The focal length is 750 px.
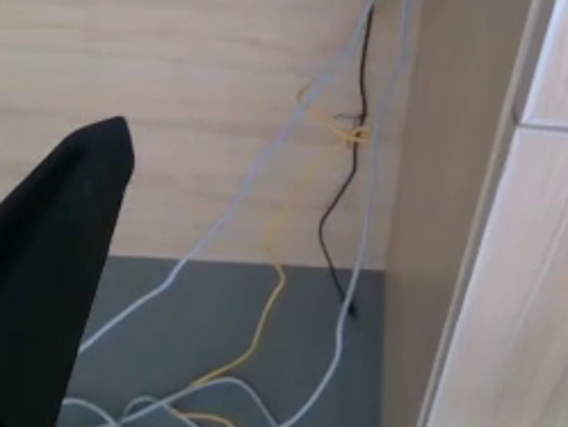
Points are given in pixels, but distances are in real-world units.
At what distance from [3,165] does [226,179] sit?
1.109 ft

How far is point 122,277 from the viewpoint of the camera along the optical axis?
50.26 inches

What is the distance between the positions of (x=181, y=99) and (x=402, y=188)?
322 mm

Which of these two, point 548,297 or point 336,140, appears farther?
point 336,140

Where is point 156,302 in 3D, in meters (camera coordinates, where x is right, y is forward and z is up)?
(-0.200, 1.242, -0.142)

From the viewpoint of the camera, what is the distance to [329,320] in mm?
1209

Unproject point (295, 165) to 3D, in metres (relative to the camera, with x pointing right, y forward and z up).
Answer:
(0.019, 1.097, 0.069)

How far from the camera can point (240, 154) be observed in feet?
3.594

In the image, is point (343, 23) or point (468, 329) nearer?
point (468, 329)

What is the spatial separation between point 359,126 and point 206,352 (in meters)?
0.433

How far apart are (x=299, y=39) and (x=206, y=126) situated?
21.0cm

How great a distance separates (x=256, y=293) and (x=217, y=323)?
0.078 meters

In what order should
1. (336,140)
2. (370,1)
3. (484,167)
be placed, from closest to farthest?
(484,167)
(370,1)
(336,140)

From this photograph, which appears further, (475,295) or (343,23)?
(343,23)

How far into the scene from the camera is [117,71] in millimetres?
1007

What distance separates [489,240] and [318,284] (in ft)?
2.684

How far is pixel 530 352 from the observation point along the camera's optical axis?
1.716 ft

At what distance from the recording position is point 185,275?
126.6cm

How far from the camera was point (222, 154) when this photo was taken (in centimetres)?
110.0

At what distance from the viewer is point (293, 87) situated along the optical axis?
3.235 feet

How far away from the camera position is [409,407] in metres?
0.728

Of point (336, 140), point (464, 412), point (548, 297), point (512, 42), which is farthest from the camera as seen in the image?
point (336, 140)

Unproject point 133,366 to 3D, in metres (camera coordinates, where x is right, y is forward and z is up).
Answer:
(-0.223, 1.183, -0.231)
